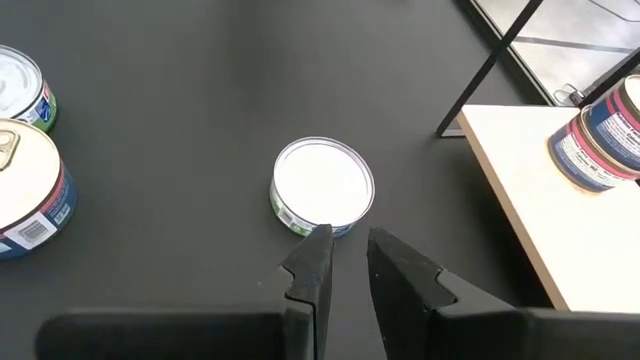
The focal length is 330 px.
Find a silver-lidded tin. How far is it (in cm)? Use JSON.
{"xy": [323, 187], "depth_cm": 26.1}
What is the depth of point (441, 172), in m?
0.353
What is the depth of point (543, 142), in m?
0.357
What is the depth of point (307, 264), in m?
0.076
